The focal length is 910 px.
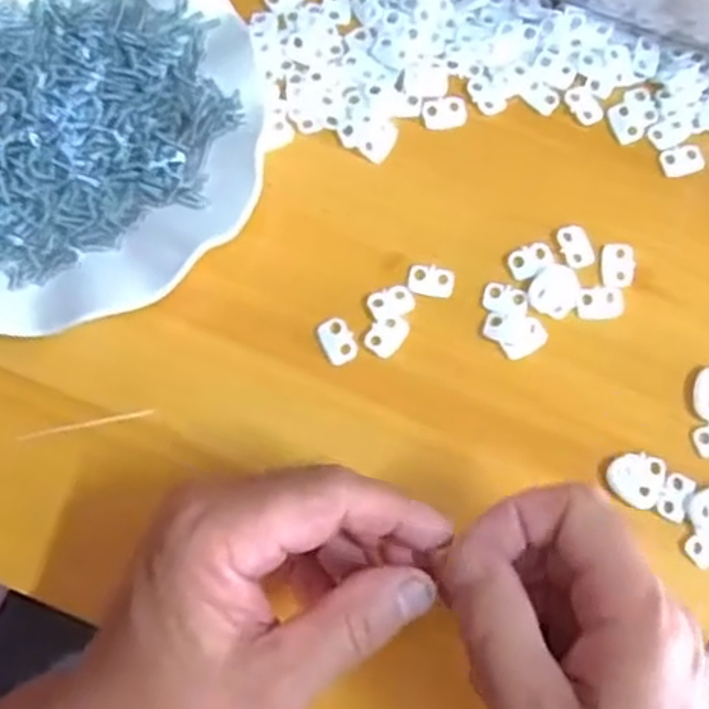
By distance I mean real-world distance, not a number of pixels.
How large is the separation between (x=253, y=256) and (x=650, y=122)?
18.8 centimetres

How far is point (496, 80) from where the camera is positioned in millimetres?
408

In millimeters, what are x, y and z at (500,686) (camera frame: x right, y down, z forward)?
(43, 98, 269)

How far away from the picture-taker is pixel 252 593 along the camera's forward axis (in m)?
0.286

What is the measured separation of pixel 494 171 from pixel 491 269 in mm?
47

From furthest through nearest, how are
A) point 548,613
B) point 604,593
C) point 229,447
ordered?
1. point 229,447
2. point 548,613
3. point 604,593

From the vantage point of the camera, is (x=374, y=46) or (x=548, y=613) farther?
(x=374, y=46)

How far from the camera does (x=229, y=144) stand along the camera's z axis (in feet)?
1.252

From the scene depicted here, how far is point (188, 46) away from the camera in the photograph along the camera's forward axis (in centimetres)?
39.8

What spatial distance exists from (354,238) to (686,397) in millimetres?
156

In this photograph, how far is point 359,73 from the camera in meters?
0.409

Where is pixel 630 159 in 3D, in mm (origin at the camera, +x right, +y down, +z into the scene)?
(123, -87, 399)

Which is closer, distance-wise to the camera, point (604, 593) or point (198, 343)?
point (604, 593)

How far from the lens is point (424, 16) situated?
1.352 feet

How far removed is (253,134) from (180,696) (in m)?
0.221

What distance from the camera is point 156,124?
390mm

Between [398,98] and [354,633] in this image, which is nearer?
[354,633]

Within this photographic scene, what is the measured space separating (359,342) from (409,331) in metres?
0.022

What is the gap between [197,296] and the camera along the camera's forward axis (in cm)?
40.1

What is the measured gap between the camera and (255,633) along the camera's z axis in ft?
0.933

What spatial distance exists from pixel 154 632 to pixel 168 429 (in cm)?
11.4

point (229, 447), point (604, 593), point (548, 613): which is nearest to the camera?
point (604, 593)

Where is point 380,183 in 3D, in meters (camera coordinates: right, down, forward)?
(0.011, -0.075, 0.400)
